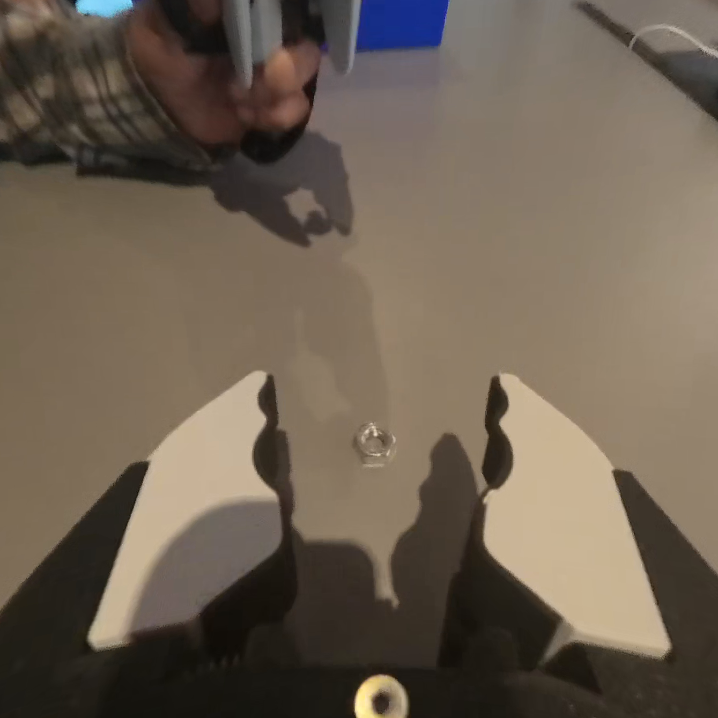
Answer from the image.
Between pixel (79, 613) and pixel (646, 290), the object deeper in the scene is pixel (646, 290).
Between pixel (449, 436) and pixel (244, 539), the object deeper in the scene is pixel (449, 436).
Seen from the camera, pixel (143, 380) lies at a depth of 8.7 in.
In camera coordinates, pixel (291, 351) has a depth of 9.1 in.
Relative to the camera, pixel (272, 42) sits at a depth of 9.5 in.
